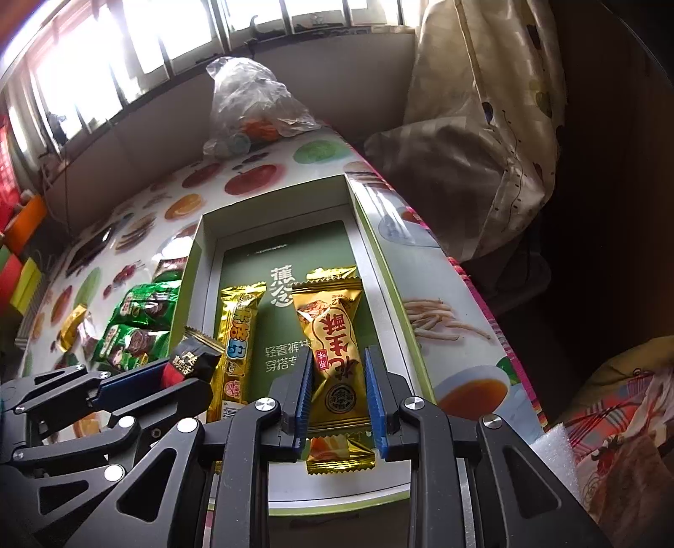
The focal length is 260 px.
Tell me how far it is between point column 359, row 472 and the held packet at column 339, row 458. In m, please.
Straight line: 0.016 meters.
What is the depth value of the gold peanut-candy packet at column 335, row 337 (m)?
About 0.117 meters.
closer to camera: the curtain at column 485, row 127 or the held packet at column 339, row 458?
The nearer one is the held packet.
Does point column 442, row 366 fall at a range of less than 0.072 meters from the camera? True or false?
false
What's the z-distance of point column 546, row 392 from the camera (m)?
Roughly 0.497 meters from the viewpoint.
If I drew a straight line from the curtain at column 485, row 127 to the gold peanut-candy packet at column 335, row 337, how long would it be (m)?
Just about 0.529 meters.
